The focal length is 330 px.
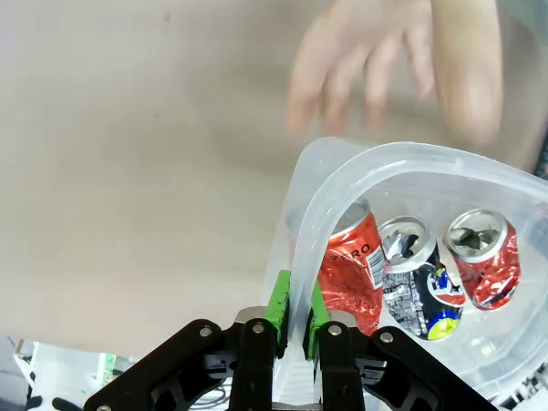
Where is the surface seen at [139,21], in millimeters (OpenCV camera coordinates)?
(-121, -167, 250)

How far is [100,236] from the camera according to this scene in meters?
0.326

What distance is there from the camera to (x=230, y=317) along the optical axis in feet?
1.353

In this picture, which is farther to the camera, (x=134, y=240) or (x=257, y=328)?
(x=134, y=240)

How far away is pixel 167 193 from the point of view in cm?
32.4

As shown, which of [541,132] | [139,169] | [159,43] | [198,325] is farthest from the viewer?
[541,132]

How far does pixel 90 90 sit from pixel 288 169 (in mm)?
215

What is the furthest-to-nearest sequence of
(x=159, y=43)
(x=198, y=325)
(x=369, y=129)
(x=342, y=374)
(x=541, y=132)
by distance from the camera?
(x=541, y=132)
(x=369, y=129)
(x=159, y=43)
(x=198, y=325)
(x=342, y=374)

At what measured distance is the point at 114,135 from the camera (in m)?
0.287

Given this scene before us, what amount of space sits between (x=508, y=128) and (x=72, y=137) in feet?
1.806

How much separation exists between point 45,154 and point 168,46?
163mm

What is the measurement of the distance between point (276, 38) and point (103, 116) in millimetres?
179

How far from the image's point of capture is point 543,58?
353 mm

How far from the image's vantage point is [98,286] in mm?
350

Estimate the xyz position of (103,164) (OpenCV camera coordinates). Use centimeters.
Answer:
(-16.8, -4.1, 29.6)

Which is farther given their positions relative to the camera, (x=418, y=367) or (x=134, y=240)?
(x=134, y=240)

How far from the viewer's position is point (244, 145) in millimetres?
322

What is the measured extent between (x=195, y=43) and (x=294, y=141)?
0.138 m

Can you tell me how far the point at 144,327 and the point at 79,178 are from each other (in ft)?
0.696

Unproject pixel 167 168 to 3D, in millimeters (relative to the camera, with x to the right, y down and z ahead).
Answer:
(-105, -37, 314)

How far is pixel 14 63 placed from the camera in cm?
22.9

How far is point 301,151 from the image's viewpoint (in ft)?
1.108

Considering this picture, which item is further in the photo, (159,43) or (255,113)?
(255,113)
